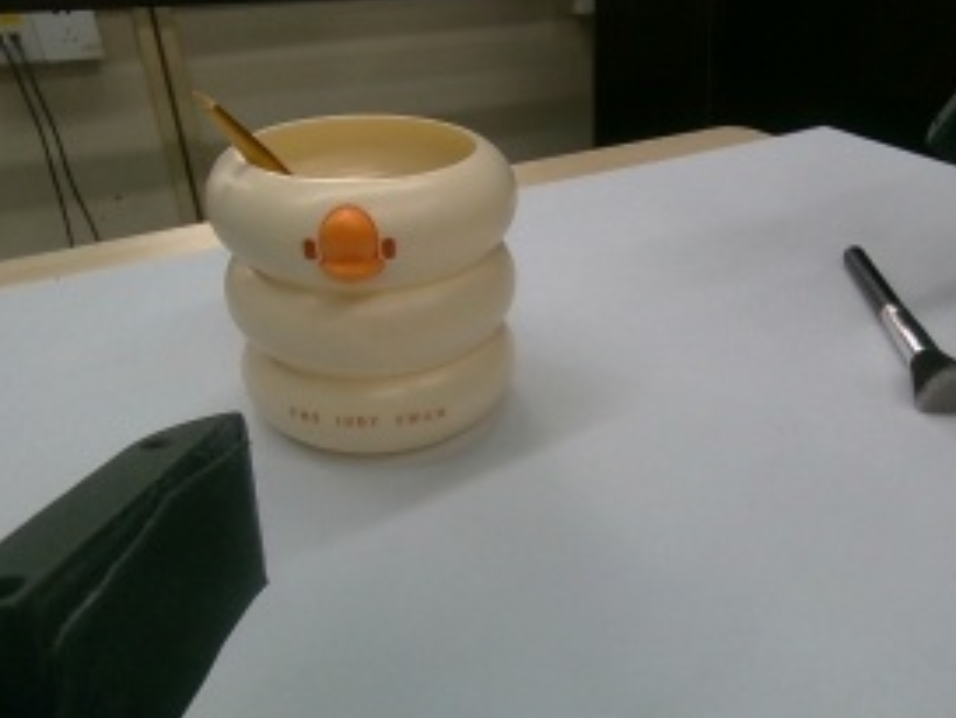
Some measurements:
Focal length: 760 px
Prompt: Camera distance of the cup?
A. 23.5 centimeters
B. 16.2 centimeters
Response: A.

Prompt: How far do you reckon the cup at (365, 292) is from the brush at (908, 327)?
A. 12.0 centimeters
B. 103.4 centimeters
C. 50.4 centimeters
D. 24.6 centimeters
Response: D.

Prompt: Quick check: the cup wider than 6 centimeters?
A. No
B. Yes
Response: B.

